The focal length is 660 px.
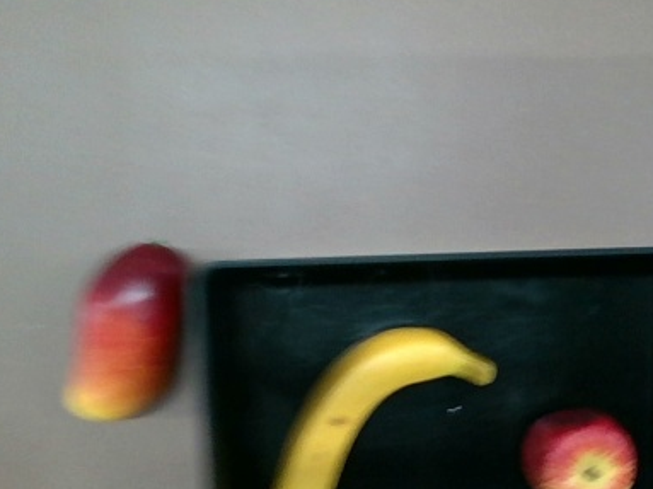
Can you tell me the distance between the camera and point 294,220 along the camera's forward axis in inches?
18.31

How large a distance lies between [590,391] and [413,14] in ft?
0.971

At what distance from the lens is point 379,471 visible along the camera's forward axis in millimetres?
469

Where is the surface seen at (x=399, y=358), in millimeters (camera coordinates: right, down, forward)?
(48, 75, 428)

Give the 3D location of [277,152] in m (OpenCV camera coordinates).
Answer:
(-0.033, -0.062, 0.463)

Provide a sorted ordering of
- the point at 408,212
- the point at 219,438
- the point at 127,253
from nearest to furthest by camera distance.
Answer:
the point at 219,438
the point at 127,253
the point at 408,212

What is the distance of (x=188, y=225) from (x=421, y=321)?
0.573ft

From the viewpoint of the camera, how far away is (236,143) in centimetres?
46.4

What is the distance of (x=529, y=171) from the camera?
462 millimetres

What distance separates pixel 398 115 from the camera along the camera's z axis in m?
0.462

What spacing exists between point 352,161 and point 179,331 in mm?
162

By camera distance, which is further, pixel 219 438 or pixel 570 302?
pixel 570 302

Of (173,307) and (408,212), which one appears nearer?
(173,307)

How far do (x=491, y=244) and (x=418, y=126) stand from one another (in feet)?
0.317

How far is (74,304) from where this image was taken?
0.467 meters

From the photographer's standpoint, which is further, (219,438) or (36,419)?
(36,419)

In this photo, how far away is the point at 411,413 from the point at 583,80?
265 mm

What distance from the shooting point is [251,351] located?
467 mm

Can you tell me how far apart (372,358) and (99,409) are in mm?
178

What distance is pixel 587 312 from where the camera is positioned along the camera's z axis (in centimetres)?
46.3

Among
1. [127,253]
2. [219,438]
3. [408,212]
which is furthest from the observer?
[408,212]

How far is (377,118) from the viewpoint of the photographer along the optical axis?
46.2cm

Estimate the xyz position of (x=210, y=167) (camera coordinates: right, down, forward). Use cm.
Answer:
(-7.7, -5.1, 46.4)
